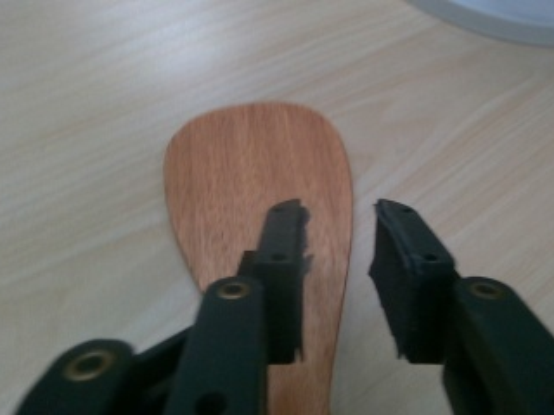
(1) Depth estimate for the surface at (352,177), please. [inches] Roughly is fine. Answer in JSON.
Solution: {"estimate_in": 6}
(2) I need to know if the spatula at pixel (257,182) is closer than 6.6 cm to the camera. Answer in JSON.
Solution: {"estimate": false}
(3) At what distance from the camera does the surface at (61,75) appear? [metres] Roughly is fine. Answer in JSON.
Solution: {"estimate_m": 0.19}
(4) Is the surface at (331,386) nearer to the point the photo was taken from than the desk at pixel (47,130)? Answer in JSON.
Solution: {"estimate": true}
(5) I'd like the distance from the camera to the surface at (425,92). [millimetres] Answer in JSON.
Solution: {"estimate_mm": 189}
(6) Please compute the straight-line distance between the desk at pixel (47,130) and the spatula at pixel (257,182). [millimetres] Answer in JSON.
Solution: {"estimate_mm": 102}
